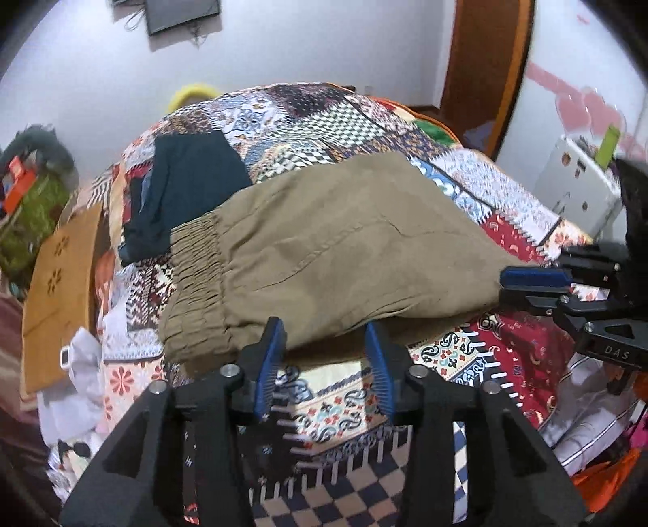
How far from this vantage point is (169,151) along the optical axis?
428 mm

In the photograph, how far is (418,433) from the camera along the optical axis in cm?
5.1

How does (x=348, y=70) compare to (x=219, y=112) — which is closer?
(x=219, y=112)

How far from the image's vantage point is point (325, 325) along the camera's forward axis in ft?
0.454

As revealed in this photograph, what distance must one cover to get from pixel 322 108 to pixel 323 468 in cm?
76.0

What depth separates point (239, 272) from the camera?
0.572 ft

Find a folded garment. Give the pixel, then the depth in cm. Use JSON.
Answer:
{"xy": [190, 191], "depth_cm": 39.3}

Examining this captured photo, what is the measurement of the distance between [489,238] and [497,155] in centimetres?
135.1

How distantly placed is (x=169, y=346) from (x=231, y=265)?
78 mm

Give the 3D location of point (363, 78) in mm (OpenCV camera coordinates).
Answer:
(295, -1396, 1511)

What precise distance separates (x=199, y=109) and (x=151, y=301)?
63.3 cm

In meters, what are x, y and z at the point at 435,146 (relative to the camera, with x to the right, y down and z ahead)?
(0.248, -0.258, 0.478)

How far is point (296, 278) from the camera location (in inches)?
6.53

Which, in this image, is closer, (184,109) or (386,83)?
(184,109)

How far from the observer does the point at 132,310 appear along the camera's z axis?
0.900ft

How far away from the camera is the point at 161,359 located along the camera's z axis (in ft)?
0.816

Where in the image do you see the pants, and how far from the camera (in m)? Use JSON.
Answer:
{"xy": [336, 251], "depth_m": 0.167}

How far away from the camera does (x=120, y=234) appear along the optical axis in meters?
0.387

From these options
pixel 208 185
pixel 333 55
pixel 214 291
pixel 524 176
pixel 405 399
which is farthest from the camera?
pixel 333 55

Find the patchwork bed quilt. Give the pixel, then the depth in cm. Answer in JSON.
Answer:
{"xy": [336, 118], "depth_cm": 59.9}

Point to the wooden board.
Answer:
(61, 292)
